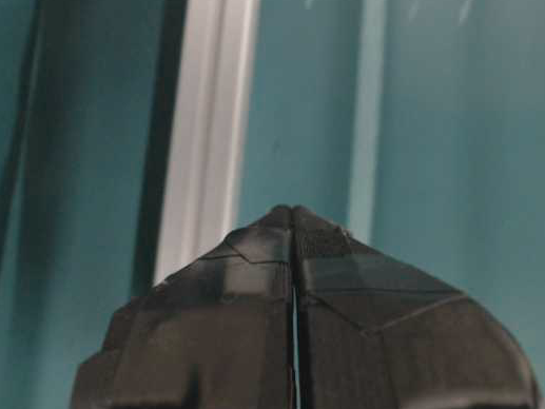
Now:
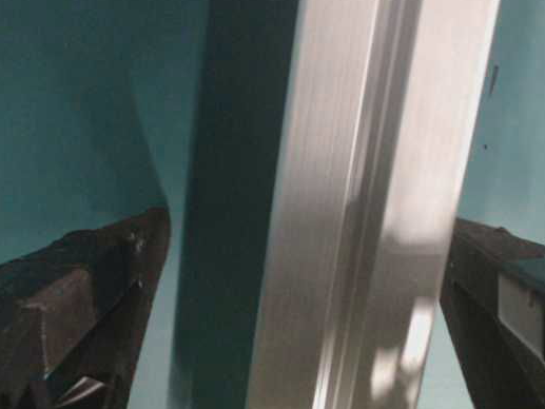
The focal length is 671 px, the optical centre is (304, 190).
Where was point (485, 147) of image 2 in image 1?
[286, 161]
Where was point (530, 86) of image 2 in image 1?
[302, 134]
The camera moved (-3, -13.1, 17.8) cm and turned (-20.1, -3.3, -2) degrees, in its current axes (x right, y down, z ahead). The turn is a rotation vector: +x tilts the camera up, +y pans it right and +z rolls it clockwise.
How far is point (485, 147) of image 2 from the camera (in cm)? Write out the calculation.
Match in image 1: (286, 161)
Lens distortion: small
Without the rotation = (286, 161) rotated by (20.1, 3.3, 2) degrees = (331, -89)
Parallax in y = -89 − 147 = -236 px
Pixels from centre = -89 − 190 = -279 px
Depth = (focal length × move down − pixels from centre × move ahead) ÷ parallax = (671 × (-13.1) − (-279) × 17.8) ÷ (-236) = (-8790.1 − (-4966.2)) ÷ (-236) = -3823.9 ÷ (-236) = 16.2 cm
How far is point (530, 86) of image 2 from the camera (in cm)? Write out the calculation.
Match in image 1: (302, 134)
Lens distortion: small
Without the rotation = (302, 134) rotated by (20.1, 3.3, 2) degrees = (349, -121)
Parallax in y = -121 − 86 = -207 px
Pixels from centre = -121 − 190 = -311 px
Depth = (focal length × move down − pixels from centre × move ahead) ÷ parallax = (671 × (-13.1) − (-311) × 17.8) ÷ (-207) = (-8790.1 − (-5535.8)) ÷ (-207) = -3254.3 ÷ (-207) = 15.7 cm
